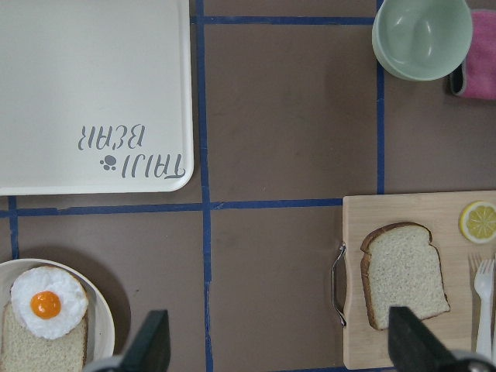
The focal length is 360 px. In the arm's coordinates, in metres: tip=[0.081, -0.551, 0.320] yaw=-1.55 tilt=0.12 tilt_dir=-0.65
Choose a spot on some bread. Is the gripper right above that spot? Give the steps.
Bread: pixel (404, 276)
Where the gripper would land: (241, 226)
Error right in the picture ≈ 0.220 m
Error up in the picture ≈ -0.074 m
Picture right, in the arm's axes = (cos(yaw), sin(yaw)) = (cos(-1.55), sin(-1.55)) = (0.021, -1.000)
Picture up, in the arm's axes = (-sin(yaw), cos(yaw)) = (1.000, 0.021)
Move = error right · picture right + error up · picture up = 0.220 · (0.021, -1.000) + (-0.074) · (1.000, 0.021) = (-0.069, -0.222) m
Target = tip + move = (0.081, -0.551) + (-0.069, -0.222) = (0.012, -0.773) m
Length of the move = √((-0.069)² + (-0.222)²) = 0.232 m
Lined up (within 0.02 m)? 0.232 ≥ 0.02, so no
